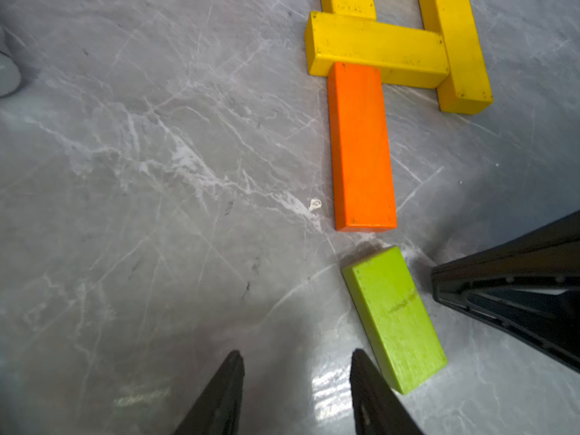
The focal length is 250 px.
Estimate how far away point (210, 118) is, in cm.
13.4
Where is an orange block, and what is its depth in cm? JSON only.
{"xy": [365, 205], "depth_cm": 12.8}
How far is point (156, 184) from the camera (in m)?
0.12
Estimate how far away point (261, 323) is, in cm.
11.9
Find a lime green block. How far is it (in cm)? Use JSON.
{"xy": [410, 355], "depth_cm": 11.9}
